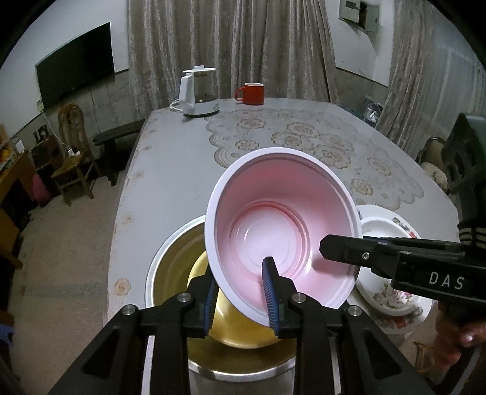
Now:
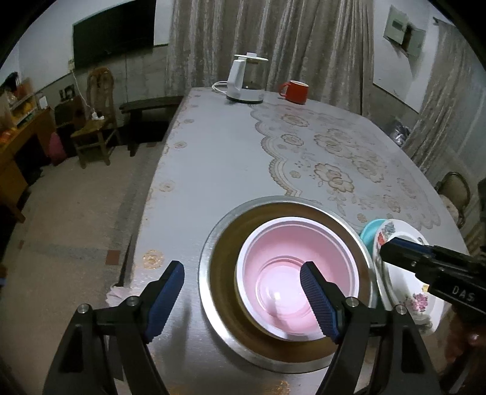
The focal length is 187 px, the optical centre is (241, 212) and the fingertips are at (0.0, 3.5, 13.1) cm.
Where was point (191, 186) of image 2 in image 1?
[148, 214]
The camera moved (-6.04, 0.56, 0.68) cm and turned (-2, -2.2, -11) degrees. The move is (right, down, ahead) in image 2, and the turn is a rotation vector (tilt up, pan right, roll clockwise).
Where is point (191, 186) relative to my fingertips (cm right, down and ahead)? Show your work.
Same point in image 1: (148, 214)
Lens distortion: too large to triangulate
Depth by eye ≈ 27.4 cm
Right of the camera ≈ -7.6 cm
Down from the camera ≈ -3.9 cm
From the fingertips = (right, down, depth) − fingertips = (-7.6, -3.9, 27.4) − (0.0, 3.5, 13.1) = (-7.6, -7.4, 14.3) cm
Would the fingertips close on that exact spot? no
